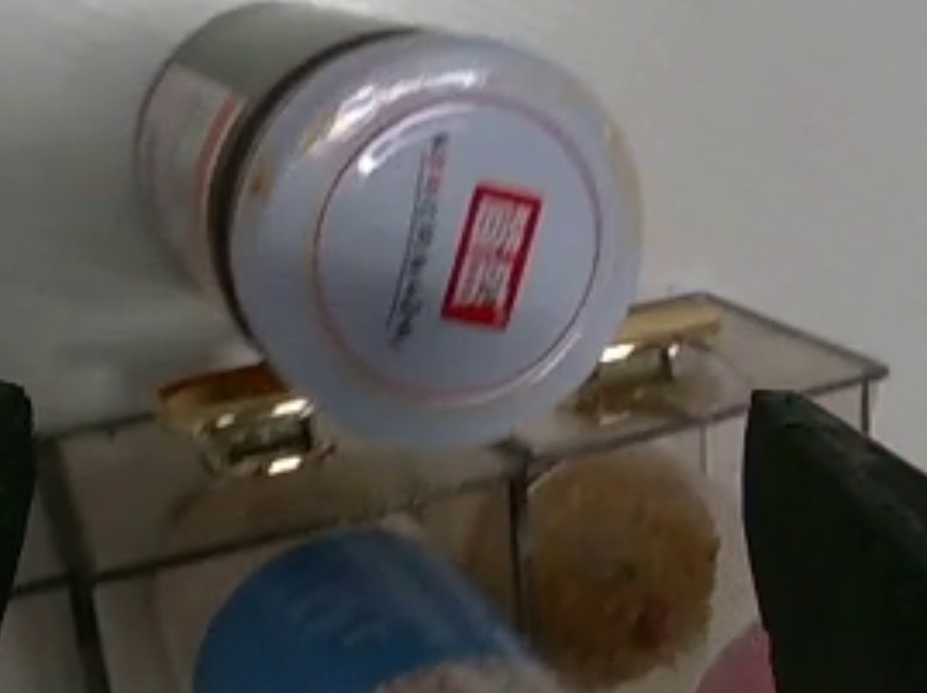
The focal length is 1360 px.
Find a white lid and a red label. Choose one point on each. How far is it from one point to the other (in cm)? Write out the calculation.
White lid: pixel (435, 201), depth ≈ 19.3 cm
Red label: pixel (504, 218), depth ≈ 19.8 cm
Gap in the image plane ≈ 1.0 cm
Depth gap = 19.8 − 19.3 = 0.5 cm
Total distance = √(gap in the image plane² + depth gap²) = √(1.0² + 0.5²) = 1.1 cm
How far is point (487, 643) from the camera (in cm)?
22.3
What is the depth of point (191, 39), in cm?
26.9
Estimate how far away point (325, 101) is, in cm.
18.8
